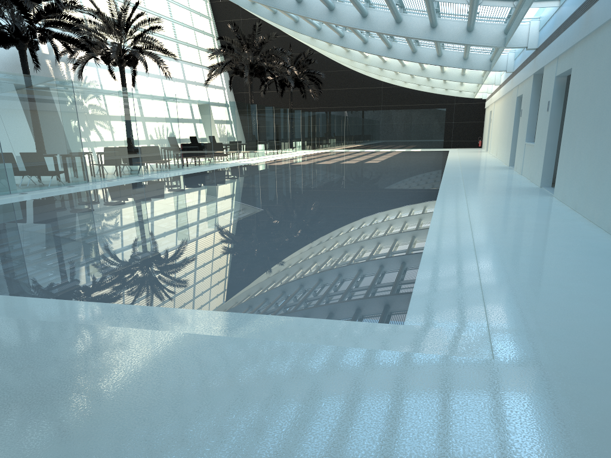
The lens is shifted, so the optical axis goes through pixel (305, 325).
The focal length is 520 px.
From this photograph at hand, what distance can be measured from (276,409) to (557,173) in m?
9.49

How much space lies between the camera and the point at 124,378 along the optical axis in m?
2.83

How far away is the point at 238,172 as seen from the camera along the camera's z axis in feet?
60.4

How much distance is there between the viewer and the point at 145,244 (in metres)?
6.51

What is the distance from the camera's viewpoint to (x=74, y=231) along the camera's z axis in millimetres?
7501

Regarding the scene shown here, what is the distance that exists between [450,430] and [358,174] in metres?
15.4

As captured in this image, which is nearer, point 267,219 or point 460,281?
point 460,281

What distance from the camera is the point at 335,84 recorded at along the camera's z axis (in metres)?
38.2

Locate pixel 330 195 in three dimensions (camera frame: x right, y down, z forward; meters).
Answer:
(0.55, -2.80, 11.20)

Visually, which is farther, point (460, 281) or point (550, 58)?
point (550, 58)

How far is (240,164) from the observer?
22.9m

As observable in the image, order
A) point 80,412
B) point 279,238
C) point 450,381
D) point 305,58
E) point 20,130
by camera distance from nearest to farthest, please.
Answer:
point 80,412
point 450,381
point 279,238
point 20,130
point 305,58

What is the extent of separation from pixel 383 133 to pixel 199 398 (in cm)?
3797

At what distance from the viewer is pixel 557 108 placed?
437 inches

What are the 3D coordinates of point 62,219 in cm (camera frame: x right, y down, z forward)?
(-405, -178, 867)

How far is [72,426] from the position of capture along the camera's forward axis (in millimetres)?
2368

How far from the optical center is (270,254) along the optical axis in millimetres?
5851

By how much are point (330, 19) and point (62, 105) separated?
302 inches

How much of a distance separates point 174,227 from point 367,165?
1497cm

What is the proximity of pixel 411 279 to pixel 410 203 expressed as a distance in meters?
5.53

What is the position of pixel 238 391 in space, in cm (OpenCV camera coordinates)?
(-34, 34, 266)

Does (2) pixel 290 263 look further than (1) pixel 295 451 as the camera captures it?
Yes

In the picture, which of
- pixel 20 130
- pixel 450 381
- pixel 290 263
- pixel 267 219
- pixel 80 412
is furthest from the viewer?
pixel 20 130
